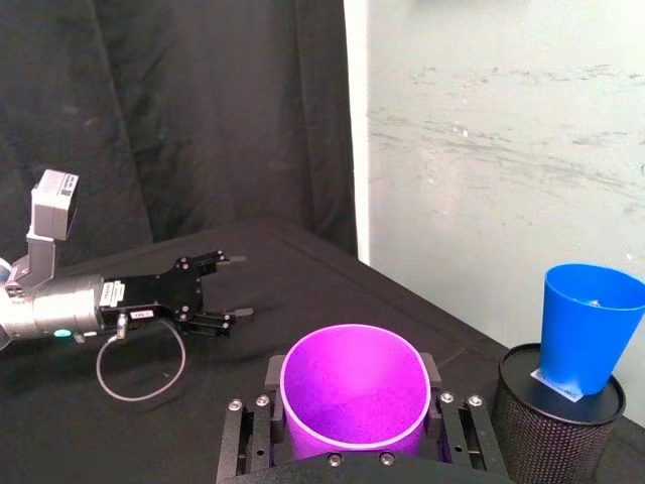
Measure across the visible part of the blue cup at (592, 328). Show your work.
Actual span ~ 9.4 cm
Endpoints: (587, 394), (597, 266)
Span in the image = sqrt((597 - 587)**2 + (394 - 266)**2) = 128 px
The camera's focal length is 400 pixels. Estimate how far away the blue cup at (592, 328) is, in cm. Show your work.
Depth = focal length * actual span / span in the image = 400 * 9.4 / 128 = 29.4 cm
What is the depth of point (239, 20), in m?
0.762
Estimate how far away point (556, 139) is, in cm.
61.6
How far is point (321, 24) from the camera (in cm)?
85.1
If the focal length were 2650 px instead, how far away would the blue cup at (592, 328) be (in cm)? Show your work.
Depth = focal length * actual span / span in the image = 2650 * 9.4 / 128 = 194.6 cm
